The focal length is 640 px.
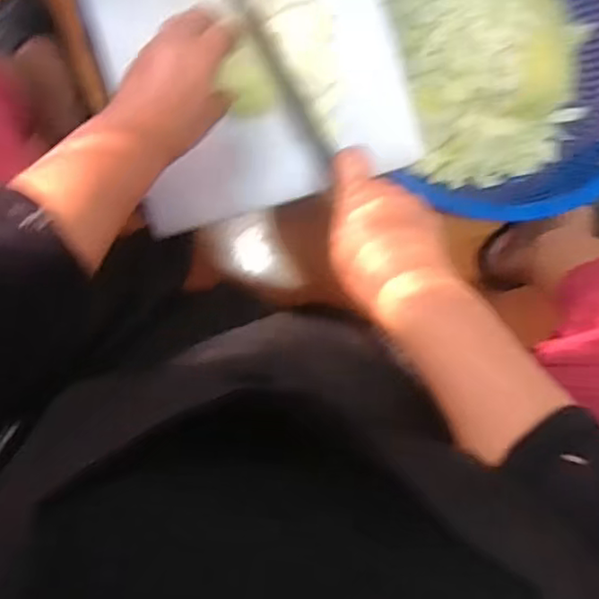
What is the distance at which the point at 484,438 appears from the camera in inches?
15.64

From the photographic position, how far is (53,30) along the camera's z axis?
75.5 cm

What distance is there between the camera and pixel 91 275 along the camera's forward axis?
0.40 metres

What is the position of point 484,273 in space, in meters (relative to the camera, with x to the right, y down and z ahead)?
(0.232, -0.039, 0.845)

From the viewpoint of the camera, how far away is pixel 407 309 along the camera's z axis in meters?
0.42

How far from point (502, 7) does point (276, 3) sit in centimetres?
32.1

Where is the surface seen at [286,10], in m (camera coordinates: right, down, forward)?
(-0.012, -0.251, 0.528)

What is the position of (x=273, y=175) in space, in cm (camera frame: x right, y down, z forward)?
(-2.6, -11.5, 56.7)

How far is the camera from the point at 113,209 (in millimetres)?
399

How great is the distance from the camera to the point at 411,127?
56.3 cm

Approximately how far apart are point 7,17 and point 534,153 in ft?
2.21

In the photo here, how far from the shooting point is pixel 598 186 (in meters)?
0.76

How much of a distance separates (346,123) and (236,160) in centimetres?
10.2

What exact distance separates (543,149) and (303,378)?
59.3 cm

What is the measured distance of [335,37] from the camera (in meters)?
0.54

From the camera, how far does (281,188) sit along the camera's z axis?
0.57m
